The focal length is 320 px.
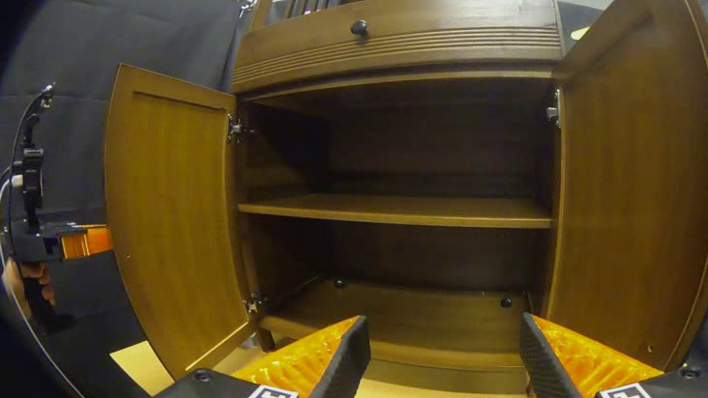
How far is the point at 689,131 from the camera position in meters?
0.08

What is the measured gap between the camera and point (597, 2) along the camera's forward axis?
0.84 m

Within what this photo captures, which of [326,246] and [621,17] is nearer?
[621,17]

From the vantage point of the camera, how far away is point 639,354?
0.350 feet

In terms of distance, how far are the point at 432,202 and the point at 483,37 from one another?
32.2cm

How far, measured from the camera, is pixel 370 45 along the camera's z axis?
0.41 metres

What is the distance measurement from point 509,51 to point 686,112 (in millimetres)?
294

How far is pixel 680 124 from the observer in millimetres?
85

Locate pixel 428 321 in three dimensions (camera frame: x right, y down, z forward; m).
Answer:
(0.140, 0.288, 0.586)

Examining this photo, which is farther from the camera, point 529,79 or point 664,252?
point 529,79

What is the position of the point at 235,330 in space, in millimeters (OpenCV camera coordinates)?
(-250, 283, 533)

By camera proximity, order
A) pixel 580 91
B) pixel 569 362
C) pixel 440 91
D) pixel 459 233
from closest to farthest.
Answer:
pixel 569 362
pixel 580 91
pixel 440 91
pixel 459 233

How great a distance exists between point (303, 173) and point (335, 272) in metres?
0.35

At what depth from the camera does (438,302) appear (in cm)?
67.3

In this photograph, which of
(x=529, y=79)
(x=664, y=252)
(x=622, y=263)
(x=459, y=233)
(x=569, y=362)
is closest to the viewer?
(x=569, y=362)

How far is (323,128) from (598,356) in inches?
30.51

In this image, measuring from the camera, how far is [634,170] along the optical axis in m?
0.14

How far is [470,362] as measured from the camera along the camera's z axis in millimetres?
427

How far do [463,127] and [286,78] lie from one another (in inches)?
15.78

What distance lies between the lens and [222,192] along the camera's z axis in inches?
20.84

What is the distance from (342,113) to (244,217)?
358mm

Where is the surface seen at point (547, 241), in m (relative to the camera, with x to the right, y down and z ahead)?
(0.266, 0.072, 0.370)

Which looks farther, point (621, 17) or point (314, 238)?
point (314, 238)
